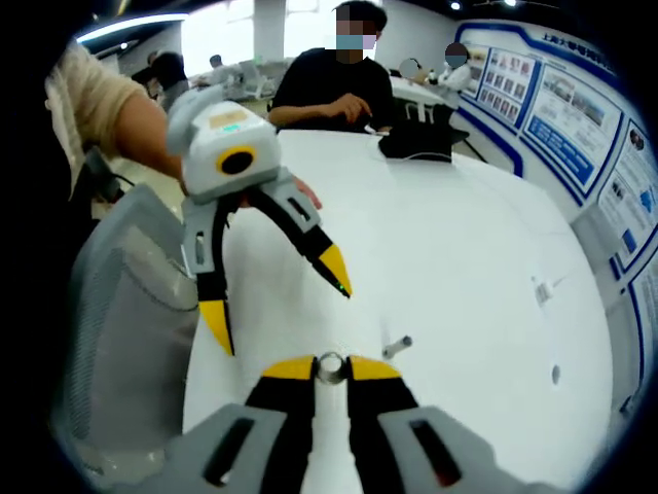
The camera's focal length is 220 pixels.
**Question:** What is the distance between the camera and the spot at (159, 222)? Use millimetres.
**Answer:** 204 millimetres

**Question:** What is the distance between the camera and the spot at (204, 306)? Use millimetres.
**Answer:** 140 millimetres

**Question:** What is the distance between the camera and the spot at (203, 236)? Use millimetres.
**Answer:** 150 millimetres

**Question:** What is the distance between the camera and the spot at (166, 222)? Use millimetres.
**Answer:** 211 millimetres

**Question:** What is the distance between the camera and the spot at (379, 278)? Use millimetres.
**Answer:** 288 millimetres

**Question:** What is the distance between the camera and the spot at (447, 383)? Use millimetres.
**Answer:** 204 millimetres

